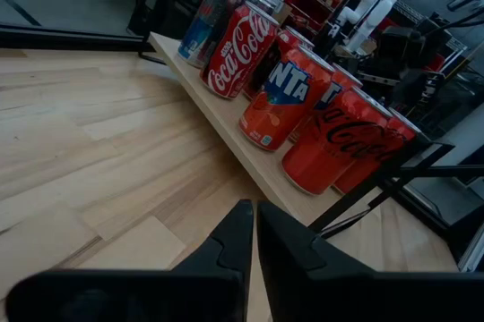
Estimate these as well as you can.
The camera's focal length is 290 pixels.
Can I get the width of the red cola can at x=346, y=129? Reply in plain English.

A grasp on the red cola can at x=346, y=129 requires a jaw opening of about 0.066 m.

